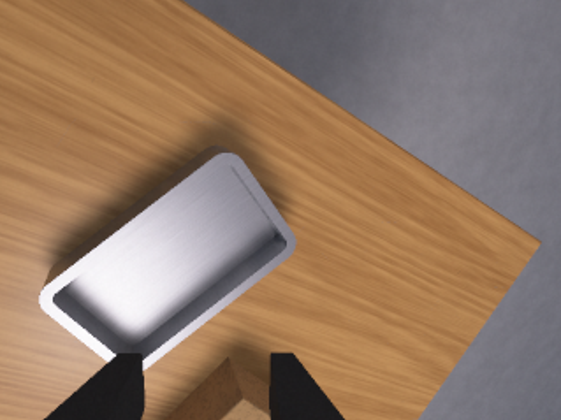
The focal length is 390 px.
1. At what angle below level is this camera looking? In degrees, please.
Approximately 62°.
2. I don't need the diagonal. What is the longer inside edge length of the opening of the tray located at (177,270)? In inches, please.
Approximately 5.7 inches.
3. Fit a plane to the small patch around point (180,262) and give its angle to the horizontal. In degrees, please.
Approximately 0°.
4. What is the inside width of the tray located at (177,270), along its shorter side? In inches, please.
Approximately 3.1 inches.
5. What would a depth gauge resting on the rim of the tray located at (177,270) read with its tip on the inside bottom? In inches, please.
Approximately 0.9 inches.
